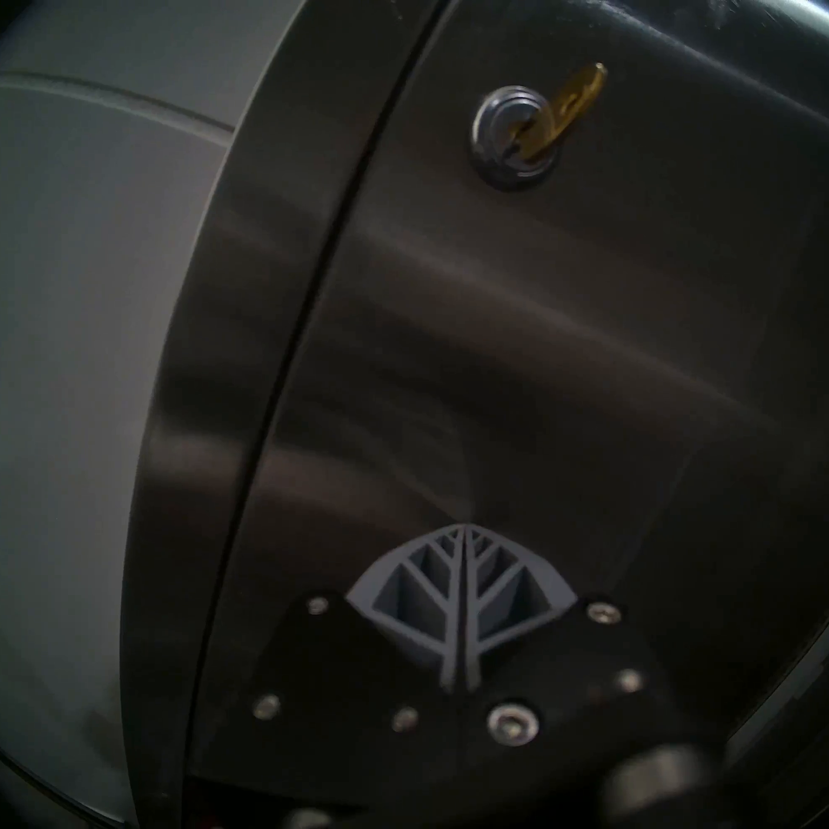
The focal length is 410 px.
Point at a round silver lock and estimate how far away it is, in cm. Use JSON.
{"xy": [505, 108], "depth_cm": 8.3}
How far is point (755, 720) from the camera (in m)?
0.270
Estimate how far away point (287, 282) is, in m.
0.088
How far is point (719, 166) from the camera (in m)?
0.104
